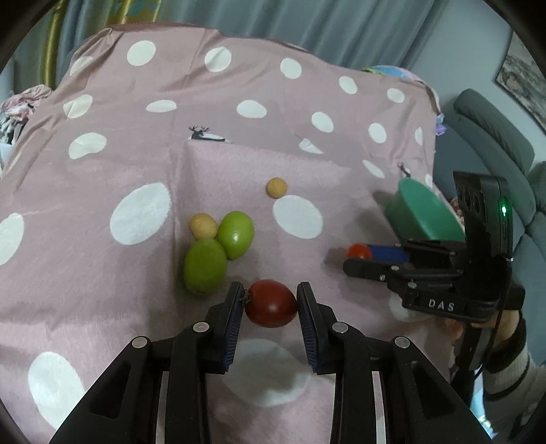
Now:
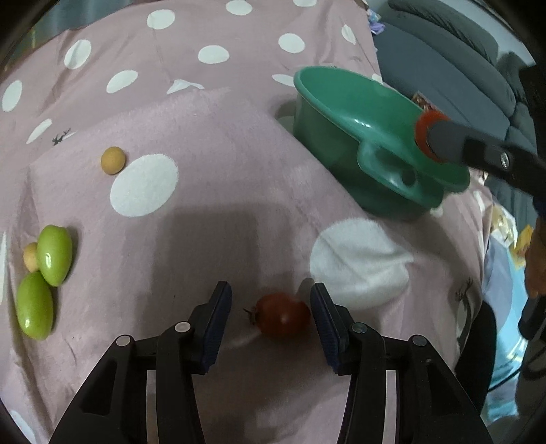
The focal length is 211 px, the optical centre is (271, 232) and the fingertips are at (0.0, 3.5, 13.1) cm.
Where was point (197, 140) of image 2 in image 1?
[331, 201]
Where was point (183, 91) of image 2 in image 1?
[322, 157]
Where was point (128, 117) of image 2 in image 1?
[287, 159]
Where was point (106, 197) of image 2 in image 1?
[270, 212]
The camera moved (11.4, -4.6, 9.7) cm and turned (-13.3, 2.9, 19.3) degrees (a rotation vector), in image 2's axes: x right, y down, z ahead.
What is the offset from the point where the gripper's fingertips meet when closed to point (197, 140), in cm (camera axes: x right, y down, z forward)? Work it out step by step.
Match in image 1: (331, 201)
Lens distortion: too large to triangulate
Depth by eye: about 18.0 cm
Right of the camera: about -7.1 cm
Down from the camera: about -8.9 cm
From the fingertips = (right, down, depth) - fingertips = (-7.1, -8.9, 18.0) - (0.0, 3.5, 13.1) = (-7.1, -12.4, 4.9) cm
Between the fingers? no
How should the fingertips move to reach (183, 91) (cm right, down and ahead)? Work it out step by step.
Match in image 1: (322, 157)
Lens distortion: too large to triangulate
Depth by eye: about 19.3 cm
Right of the camera: about -10.4 cm
Down from the camera: about -16.8 cm
From the fingertips = (right, down, depth) - fingertips = (-10.4, -16.8, 19.3) - (0.0, 3.5, 13.1) = (-10.4, -20.3, 6.2) cm
Between the fingers? no
